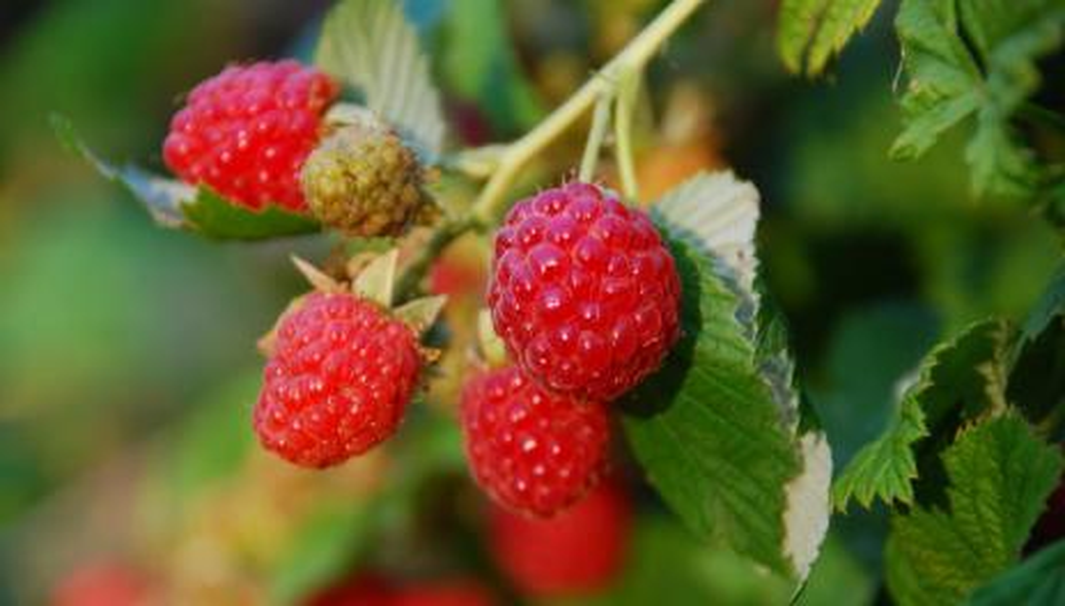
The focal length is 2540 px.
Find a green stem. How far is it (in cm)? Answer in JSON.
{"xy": [625, 134], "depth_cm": 26.0}
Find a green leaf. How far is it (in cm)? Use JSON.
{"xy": [728, 393], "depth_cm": 24.4}
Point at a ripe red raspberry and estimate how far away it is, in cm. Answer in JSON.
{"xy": [584, 292], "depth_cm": 23.6}
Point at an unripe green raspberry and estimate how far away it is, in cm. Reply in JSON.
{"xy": [363, 180], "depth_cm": 24.7}
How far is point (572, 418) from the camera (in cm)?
25.6
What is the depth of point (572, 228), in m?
0.24
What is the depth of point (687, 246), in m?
0.25
